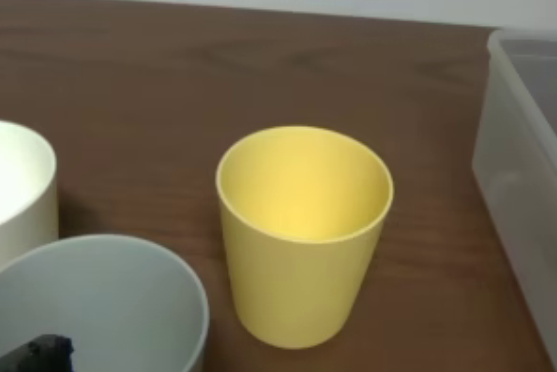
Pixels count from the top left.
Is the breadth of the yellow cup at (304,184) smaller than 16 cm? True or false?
True
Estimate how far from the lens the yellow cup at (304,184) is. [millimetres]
About 302 mm
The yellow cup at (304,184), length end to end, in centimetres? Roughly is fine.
About 10 cm
